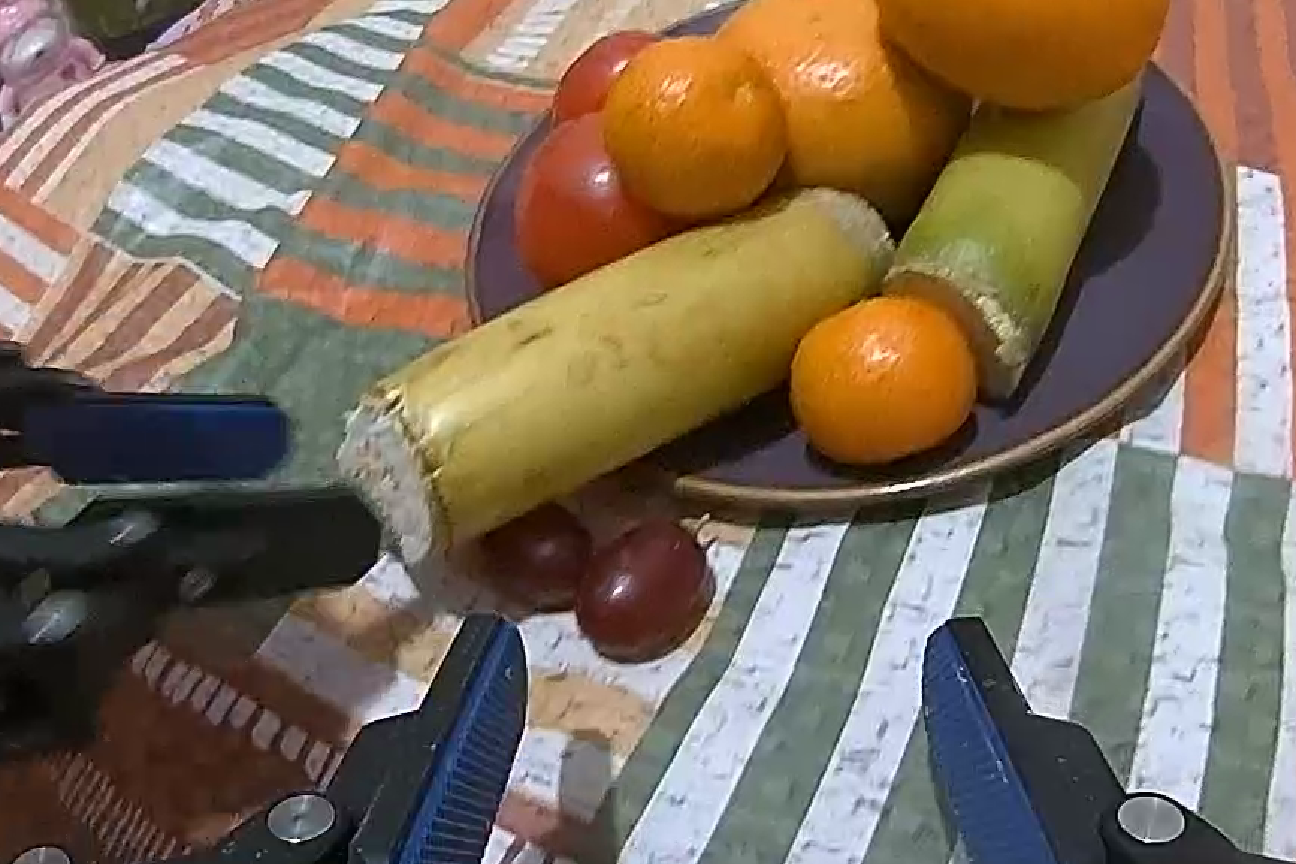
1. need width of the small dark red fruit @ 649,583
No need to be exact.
1 inch
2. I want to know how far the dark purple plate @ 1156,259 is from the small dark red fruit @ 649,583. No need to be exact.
5 inches
